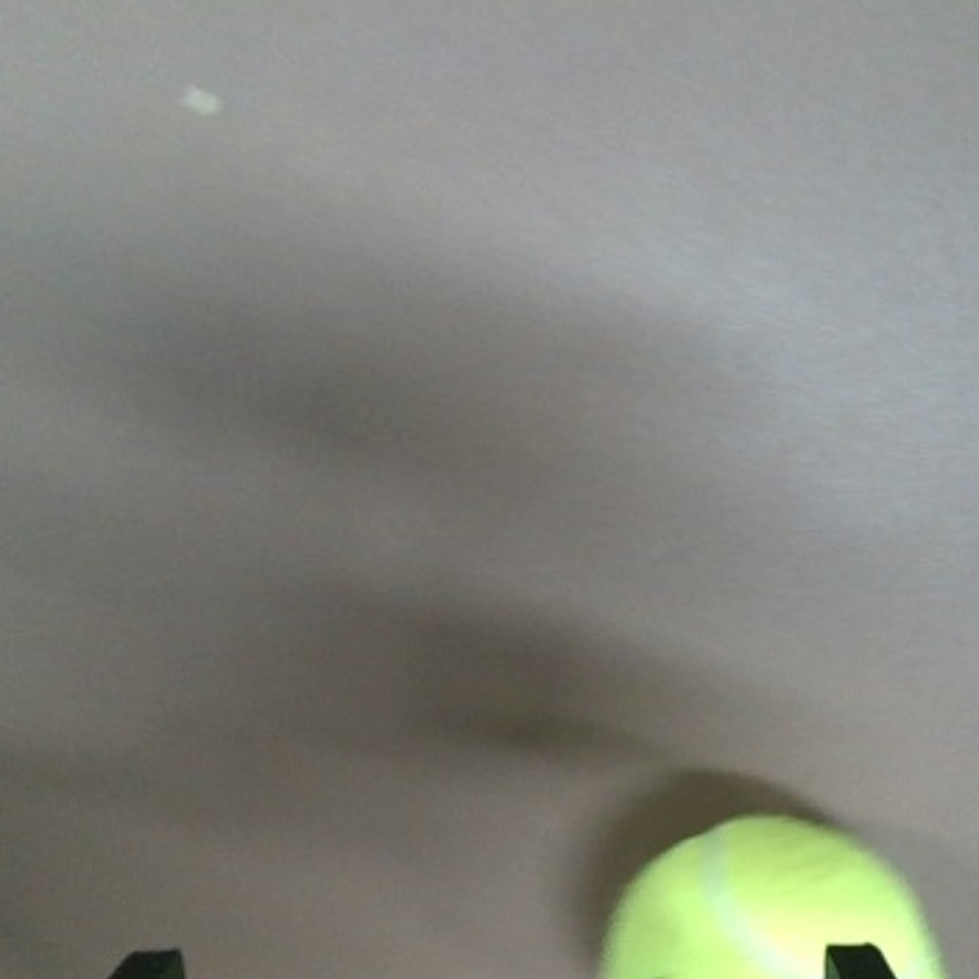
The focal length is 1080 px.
Measured along the approach axis, the fingertips are short of the ball at (723,927) by 3.7cm.
Measured sideways from the fingers, the position of the ball at (723,927) is 3.8cm right.
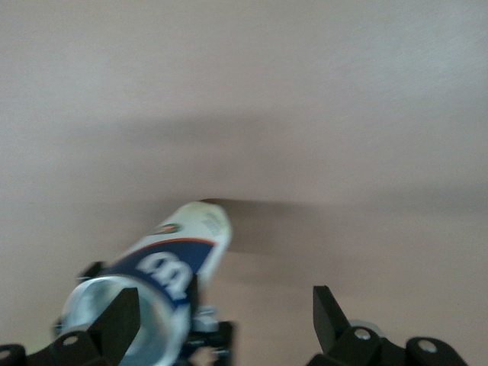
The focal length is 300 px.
Measured along the approach axis, the fingertips are short of the can at (187,245) by 9.0cm.
Measured sideways from the fingers, the position of the can at (187,245) is 3.9cm left.
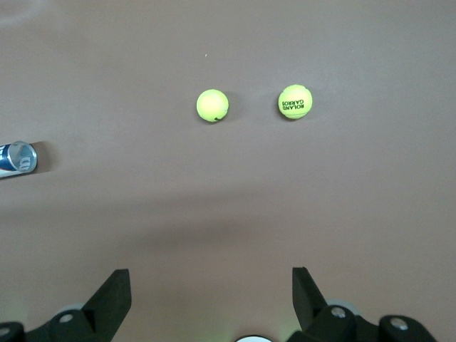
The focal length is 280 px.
Measured along the approach axis, the fingertips are short of the ball at (212,101) by 41.8cm.
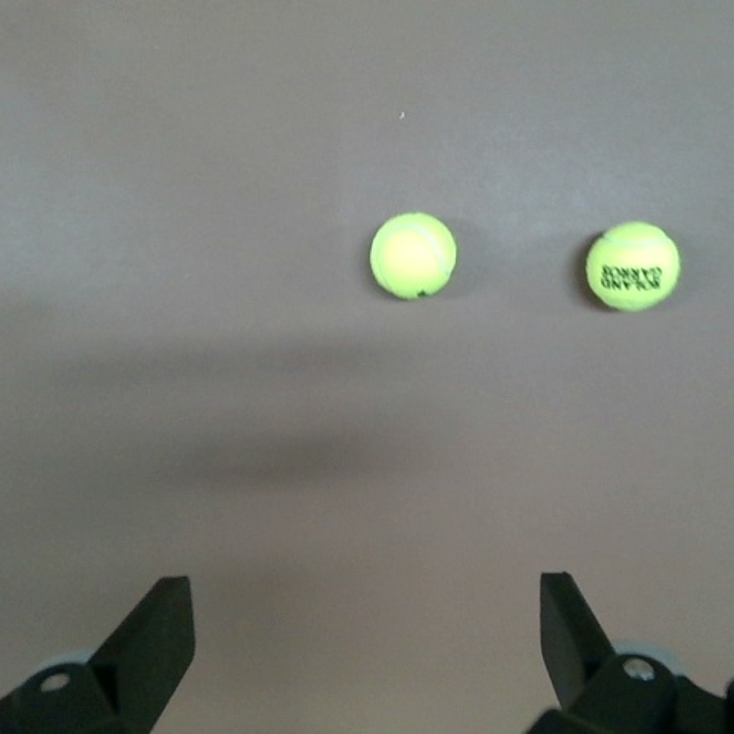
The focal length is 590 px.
Measured along the approach axis, the fingertips are short of the ball at (413,248) by 29.2cm.
